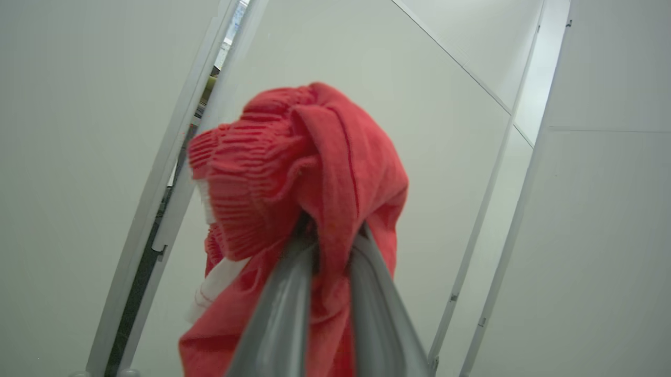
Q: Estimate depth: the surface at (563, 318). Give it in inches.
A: Close to 30.3 inches.
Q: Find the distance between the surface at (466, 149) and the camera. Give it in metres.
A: 0.938 metres, roughly.
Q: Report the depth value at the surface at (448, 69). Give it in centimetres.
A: Approximately 80.5 centimetres.
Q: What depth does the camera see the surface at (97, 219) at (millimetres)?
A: Estimated at 414 millimetres.
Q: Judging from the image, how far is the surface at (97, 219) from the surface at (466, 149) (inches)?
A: 41.2 inches
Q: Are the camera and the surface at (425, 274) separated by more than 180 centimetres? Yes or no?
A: no
